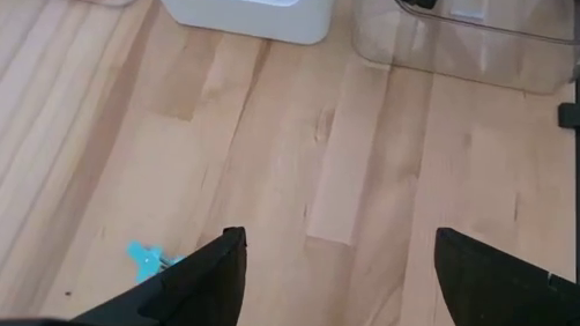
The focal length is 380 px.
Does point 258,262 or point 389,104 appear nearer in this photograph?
point 258,262

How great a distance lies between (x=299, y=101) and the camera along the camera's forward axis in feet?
1.267

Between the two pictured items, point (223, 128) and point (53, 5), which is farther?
point (53, 5)

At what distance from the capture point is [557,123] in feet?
1.207

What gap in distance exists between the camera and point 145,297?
0.215 feet

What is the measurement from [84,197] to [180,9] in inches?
8.29

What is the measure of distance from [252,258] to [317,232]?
6.2 centimetres

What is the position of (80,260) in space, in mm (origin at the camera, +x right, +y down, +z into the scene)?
(-185, 87, 336)

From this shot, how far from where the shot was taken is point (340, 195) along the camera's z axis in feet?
1.141

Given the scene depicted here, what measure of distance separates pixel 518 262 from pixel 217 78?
363 millimetres

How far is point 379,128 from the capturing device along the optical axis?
37.2cm

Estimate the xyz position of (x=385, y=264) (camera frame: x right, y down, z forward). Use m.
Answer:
(0.085, 0.090, 0.323)

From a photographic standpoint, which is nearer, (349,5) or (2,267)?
(2,267)

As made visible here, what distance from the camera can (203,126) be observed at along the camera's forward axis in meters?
0.380

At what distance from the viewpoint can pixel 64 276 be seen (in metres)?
0.331

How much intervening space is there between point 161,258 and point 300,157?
0.509ft

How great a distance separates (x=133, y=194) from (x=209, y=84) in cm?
13.4

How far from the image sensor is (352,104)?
38.3cm

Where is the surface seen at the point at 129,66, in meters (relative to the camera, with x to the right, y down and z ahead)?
(-0.168, -0.101, 0.409)

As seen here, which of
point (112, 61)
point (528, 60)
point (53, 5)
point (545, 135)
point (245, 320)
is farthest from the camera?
point (53, 5)

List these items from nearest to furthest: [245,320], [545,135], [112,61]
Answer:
[245,320]
[545,135]
[112,61]

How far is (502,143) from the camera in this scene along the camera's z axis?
0.362 metres

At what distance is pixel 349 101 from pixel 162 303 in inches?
13.51
